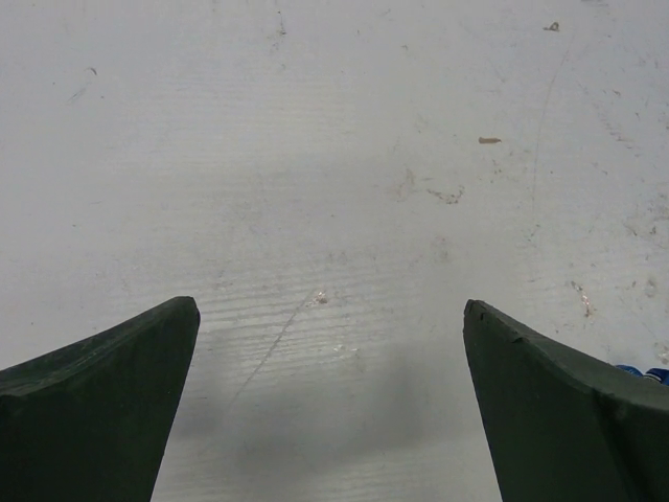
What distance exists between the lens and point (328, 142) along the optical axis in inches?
9.01

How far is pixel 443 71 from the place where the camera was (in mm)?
249

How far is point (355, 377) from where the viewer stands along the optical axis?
199mm

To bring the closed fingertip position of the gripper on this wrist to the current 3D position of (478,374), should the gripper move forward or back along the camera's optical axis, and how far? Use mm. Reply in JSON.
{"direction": "back", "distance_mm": 18}

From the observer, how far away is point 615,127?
0.253m

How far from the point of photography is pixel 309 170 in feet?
0.733

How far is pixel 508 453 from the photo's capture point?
107mm

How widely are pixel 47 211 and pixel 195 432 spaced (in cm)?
11.8

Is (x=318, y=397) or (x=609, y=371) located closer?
(x=609, y=371)

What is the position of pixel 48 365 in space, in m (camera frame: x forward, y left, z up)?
(0.088, 0.056, -0.022)

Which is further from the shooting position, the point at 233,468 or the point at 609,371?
the point at 233,468

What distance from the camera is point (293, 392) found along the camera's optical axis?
0.637 ft

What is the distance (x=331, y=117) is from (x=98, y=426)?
0.182 meters

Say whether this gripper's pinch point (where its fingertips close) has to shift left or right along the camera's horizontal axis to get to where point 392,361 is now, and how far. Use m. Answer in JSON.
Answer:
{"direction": "right", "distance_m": 0.028}

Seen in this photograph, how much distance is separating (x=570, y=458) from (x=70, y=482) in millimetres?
90

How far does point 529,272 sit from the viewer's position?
0.729 feet

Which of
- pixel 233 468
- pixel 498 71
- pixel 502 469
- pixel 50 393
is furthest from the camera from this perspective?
pixel 498 71

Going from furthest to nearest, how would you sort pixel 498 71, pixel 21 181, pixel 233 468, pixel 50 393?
pixel 498 71
pixel 21 181
pixel 233 468
pixel 50 393

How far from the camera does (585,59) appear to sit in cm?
26.4

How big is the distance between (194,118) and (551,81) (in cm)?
19.8

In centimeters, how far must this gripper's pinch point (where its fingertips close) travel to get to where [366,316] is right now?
6.1

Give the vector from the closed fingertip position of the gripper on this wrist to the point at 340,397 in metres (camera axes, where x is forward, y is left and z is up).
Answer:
(0.046, -0.004, -0.045)

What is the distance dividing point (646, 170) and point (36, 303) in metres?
0.313

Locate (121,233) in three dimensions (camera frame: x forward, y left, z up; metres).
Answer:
(0.205, 0.095, 0.008)

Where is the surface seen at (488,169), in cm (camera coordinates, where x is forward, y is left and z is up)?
(23.5, -8.1, 4.2)

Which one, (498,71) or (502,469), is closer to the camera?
(502,469)
